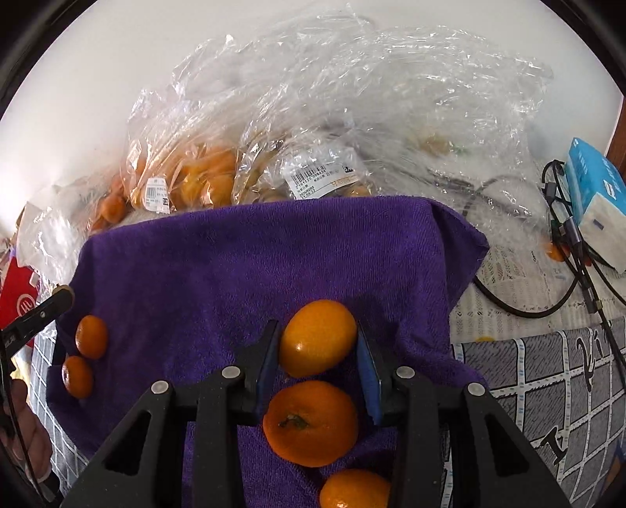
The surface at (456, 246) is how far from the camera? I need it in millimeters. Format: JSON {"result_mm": 128}
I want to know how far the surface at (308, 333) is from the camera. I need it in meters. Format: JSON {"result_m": 0.101}
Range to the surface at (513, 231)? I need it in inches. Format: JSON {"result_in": 5.5}
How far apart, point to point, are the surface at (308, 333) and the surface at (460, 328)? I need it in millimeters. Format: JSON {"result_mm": 92}
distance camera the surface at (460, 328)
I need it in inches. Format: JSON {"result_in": 4.8}
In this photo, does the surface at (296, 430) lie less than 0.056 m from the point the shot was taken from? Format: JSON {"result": false}
